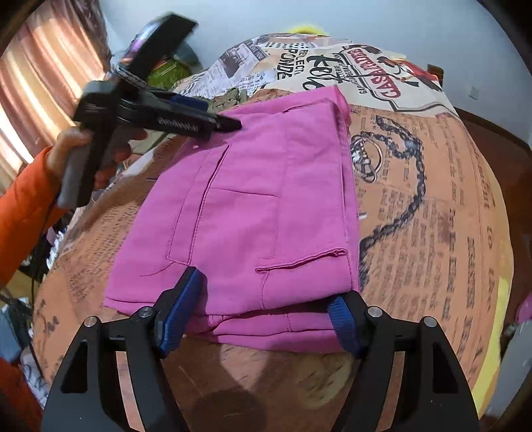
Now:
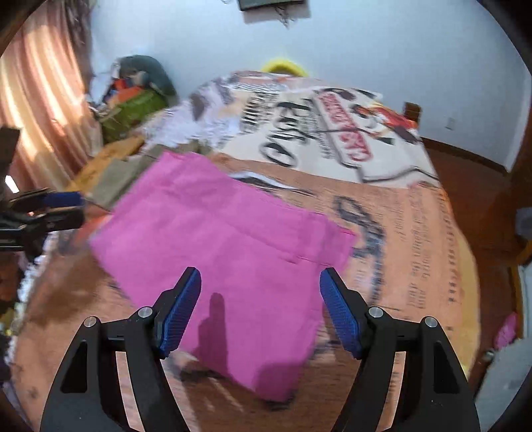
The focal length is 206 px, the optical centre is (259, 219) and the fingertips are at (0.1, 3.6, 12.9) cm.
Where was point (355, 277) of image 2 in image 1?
[402, 172]
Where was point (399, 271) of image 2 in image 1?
[438, 172]
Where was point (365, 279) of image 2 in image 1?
[411, 174]
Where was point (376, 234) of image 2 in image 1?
[413, 142]
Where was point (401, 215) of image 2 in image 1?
[432, 133]
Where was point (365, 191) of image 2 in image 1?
[399, 115]
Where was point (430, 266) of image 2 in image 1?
[464, 173]
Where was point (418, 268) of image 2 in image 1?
[454, 171]
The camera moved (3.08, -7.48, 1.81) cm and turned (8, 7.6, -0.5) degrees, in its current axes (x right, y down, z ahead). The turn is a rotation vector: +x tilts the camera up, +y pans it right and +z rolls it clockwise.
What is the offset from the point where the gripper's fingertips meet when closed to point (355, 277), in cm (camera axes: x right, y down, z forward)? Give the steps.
Match in image 1: (402, 172)
Lens distortion: too large to triangulate
Depth ≈ 16.9 cm
Right of the camera ≈ 8.9 cm
Down from the camera ≈ 5.3 cm
Offset = (right, down, depth) − fingertips = (8.9, 5.3, 16.9) − (0.1, 3.6, 12.9) = (8.8, 1.7, 4.0) cm
Between the fingers? no
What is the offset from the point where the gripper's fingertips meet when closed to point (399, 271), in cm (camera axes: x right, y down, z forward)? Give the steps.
Match in image 1: (438, 172)
Lens distortion: too large to triangulate
Depth ≈ 15.8 cm
Right of the camera ≈ 13.3 cm
Down from the camera ≈ 4.9 cm
Offset = (right, down, depth) − fingertips = (13.3, 4.9, 15.8) − (0.1, 3.6, 12.9) = (13.2, 1.3, 2.9) cm
Between the fingers? no
